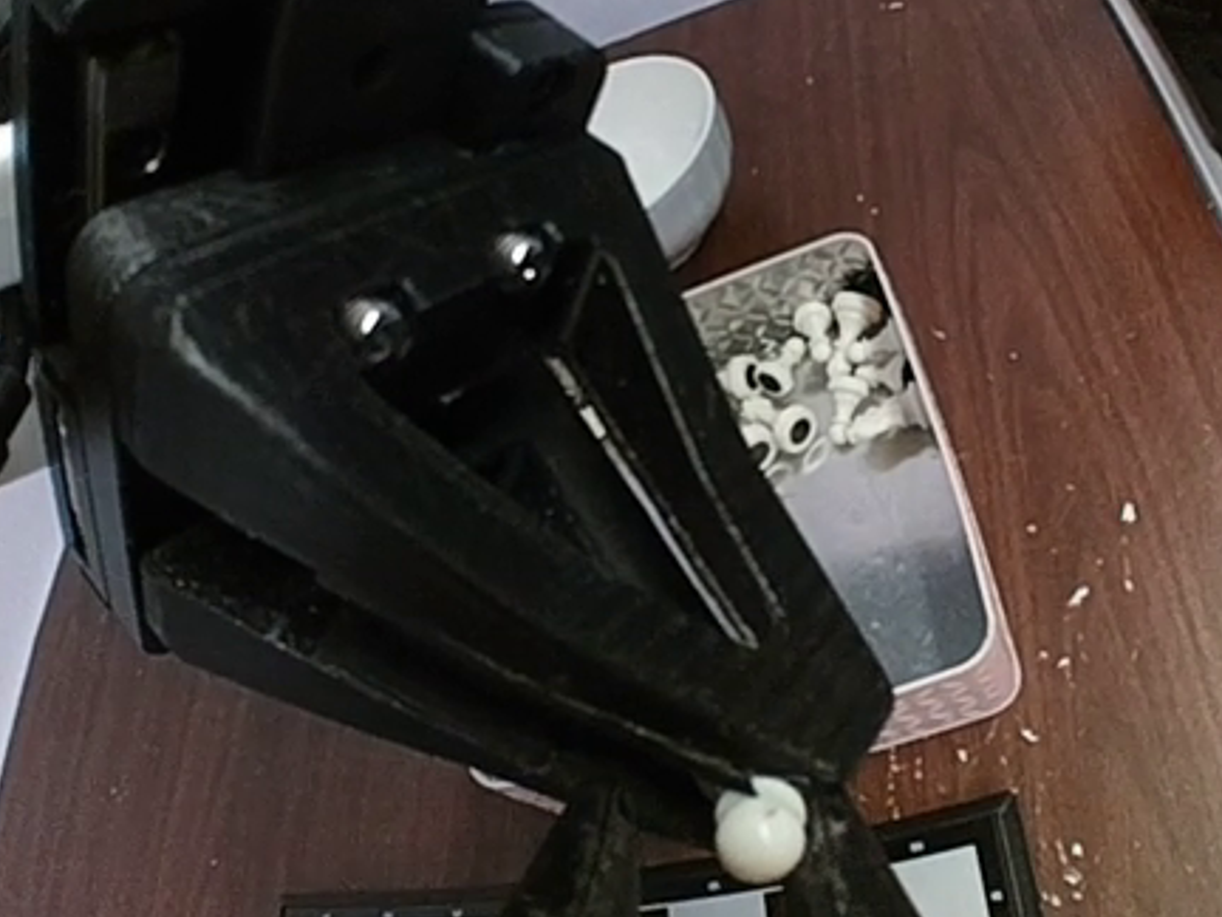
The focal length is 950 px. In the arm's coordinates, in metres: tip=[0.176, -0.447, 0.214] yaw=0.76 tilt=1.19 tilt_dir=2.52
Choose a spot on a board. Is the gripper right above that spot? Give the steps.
Board: pixel (971, 867)
Going straight down, the gripper lands at: (709, 822)
Offset right in the image ≈ -0.003 m
Offset up in the image ≈ 0.018 m (as if seen from straight overhead; perspective puts the point's pixel below the landing spot)
Image right, in the arm's axes = (cos(yaw), sin(yaw)) = (cos(0.76), sin(0.76)) = (0.725, 0.689)
Image up, in the arm's axes = (-sin(yaw), cos(yaw)) = (-0.689, 0.725)
Move = offset right · image right + offset up · image up = -0.003 · (0.725, 0.689) + 0.018 · (-0.689, 0.725) = (-0.015, 0.011) m
New position = tip + move = (0.176, -0.447) + (-0.015, 0.011) = (0.161, -0.436) m
Length of the move = √((-0.015)² + 0.011²) = 0.019 m
Lined up (within 0.02 m)? 0.019 < 0.02, so yes
